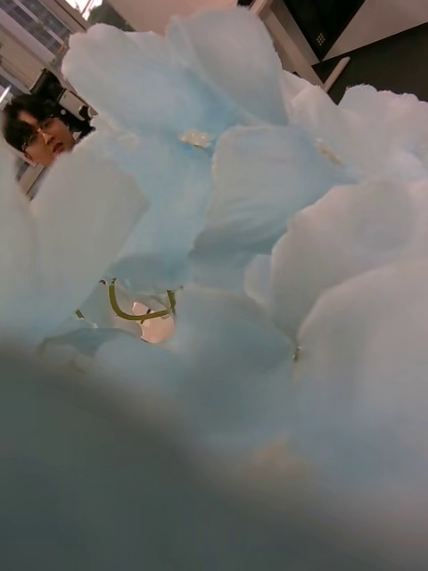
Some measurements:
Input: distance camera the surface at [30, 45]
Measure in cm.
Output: 467.6
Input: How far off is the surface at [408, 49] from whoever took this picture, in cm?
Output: 201.7
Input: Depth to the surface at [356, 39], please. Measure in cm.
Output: 248.0
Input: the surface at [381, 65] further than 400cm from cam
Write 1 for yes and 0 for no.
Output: 0
